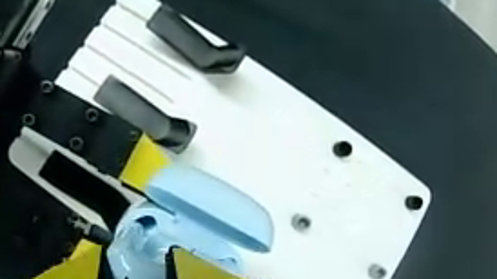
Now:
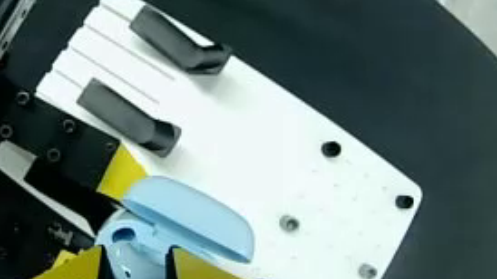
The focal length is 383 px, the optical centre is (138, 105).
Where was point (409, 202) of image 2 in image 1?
[418, 203]
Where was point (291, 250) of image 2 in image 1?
[302, 248]
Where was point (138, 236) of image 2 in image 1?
[159, 225]
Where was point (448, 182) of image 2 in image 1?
[457, 185]
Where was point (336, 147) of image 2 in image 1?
[347, 147]
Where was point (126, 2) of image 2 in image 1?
[142, 2]
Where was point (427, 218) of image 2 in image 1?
[435, 219]
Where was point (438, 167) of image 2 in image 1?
[446, 170]
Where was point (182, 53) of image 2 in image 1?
[197, 52]
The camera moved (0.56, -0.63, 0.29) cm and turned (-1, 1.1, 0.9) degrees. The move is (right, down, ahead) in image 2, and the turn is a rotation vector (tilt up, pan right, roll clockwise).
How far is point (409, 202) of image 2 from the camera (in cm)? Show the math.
Match in image 1: (418, 203)
Lens distortion: too large to triangulate
Estimated depth ≈ 23.3 cm
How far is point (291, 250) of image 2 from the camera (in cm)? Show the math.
Match in image 1: (302, 248)
Lens distortion: too large to triangulate
Estimated depth ≈ 23.9 cm
